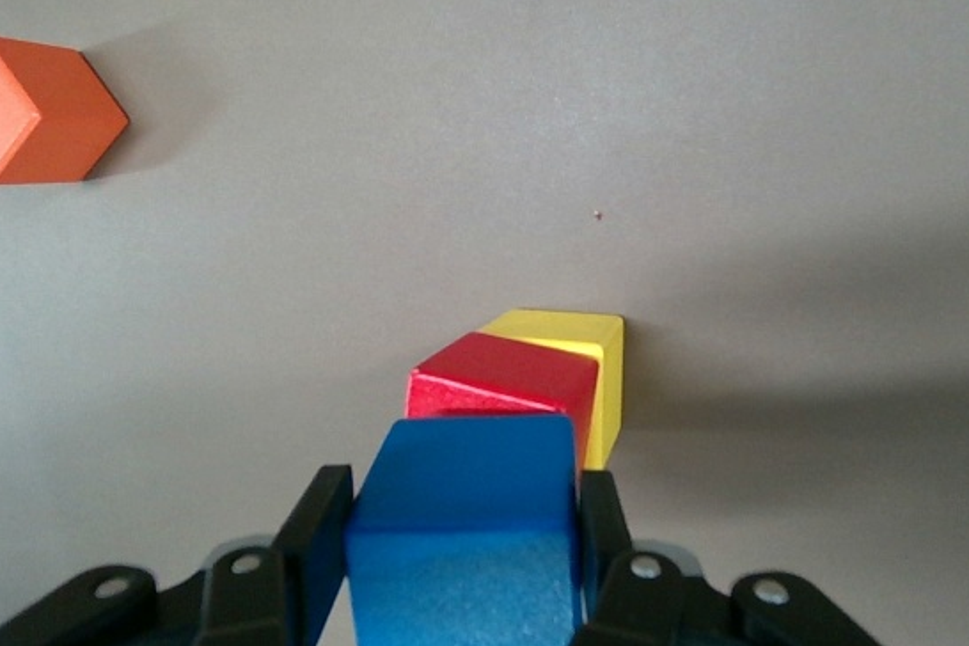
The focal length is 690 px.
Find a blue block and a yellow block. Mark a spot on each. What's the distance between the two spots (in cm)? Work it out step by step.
Blue block: pixel (462, 542), depth ≈ 13.6 cm
Yellow block: pixel (591, 334), depth ≈ 25.3 cm
Offset in the image plane ≈ 4.8 cm
Depth offset = 25.3 − 13.6 = 11.7 cm
Distance = √(offset in the image plane² + depth offset²) = √(4.8² + 11.7²) = 12.6 cm
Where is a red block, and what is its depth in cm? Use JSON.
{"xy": [485, 377], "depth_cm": 20.4}
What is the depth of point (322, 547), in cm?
13.1
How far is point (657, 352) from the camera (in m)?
0.280
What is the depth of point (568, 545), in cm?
13.6
